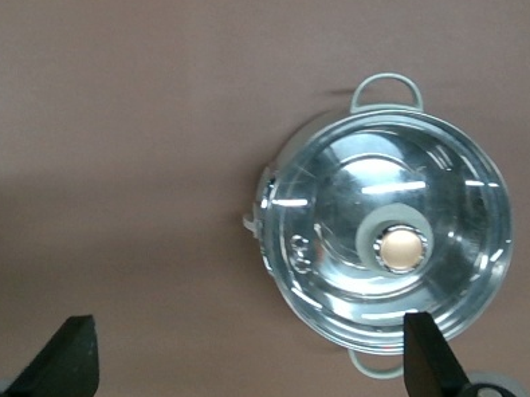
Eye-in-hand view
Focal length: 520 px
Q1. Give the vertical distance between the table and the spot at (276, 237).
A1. Its height is 111 mm.

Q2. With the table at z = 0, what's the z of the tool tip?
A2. I'd estimate 469 mm.

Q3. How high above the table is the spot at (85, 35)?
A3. Its height is 0 mm.

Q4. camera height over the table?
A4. It's 630 mm up.

